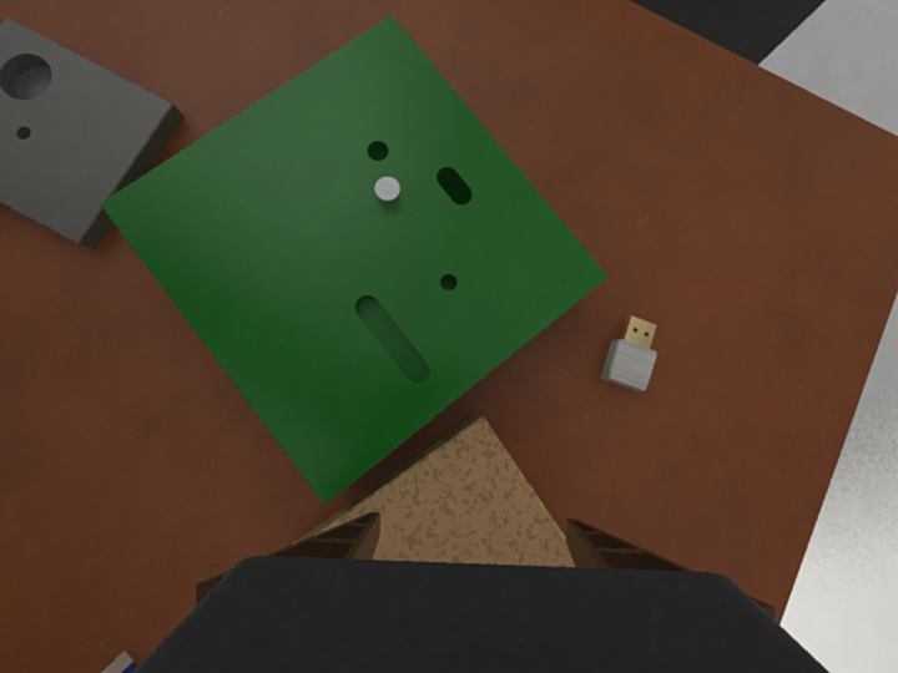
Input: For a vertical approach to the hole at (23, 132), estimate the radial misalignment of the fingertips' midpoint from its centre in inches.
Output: 9.4
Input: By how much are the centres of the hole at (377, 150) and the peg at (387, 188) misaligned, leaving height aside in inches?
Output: 0.7
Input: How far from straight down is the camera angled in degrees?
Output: 7
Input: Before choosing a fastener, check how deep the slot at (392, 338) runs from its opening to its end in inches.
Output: 0.2
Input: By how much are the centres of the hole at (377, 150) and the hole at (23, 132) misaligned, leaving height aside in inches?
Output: 5.9
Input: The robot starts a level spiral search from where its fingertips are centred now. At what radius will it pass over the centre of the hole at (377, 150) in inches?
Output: 5.6
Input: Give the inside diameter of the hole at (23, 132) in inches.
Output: 0.2
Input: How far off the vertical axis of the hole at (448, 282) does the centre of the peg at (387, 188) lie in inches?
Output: 1.6
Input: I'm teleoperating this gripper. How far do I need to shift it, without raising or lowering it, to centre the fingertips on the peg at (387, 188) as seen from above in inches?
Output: 4.9
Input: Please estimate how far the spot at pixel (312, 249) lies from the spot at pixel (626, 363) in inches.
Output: 5.4
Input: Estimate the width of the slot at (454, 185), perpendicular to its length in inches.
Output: 0.3
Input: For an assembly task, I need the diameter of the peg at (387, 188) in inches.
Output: 0.4
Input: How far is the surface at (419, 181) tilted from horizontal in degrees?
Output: 0
